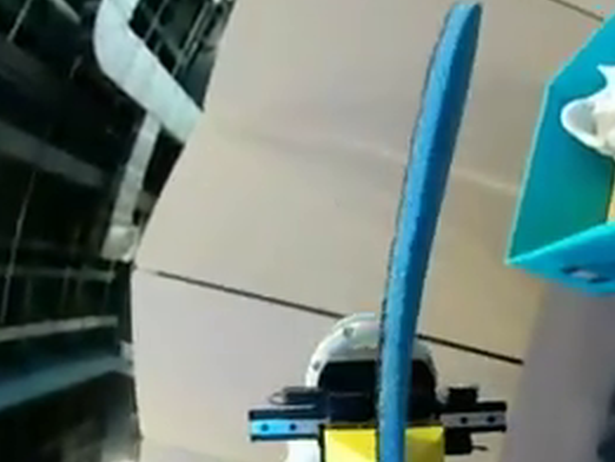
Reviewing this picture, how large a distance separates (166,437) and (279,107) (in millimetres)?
1386

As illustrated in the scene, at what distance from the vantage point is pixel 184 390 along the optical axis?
181.2 cm

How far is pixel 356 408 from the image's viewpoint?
245mm

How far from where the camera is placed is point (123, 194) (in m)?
5.94

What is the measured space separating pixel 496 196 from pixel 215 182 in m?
1.04

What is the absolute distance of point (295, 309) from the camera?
5.323 ft

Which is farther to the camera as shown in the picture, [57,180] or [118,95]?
[118,95]

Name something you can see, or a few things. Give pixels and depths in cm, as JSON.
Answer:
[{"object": "insole", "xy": [425, 177], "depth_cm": 10.5}]

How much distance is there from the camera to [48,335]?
16.861 feet

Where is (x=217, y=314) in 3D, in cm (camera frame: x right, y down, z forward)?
(-31.2, 27.2, 168.4)

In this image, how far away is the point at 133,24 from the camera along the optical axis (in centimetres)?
525.2

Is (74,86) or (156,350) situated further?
(74,86)

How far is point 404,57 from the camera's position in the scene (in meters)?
1.78

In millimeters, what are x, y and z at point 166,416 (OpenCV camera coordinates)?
(-606, 700, 1876)

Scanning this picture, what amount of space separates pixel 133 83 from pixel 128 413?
4.09 metres

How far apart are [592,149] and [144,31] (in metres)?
5.79

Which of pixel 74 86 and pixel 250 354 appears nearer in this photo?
pixel 250 354

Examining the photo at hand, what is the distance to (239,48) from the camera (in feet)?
6.13
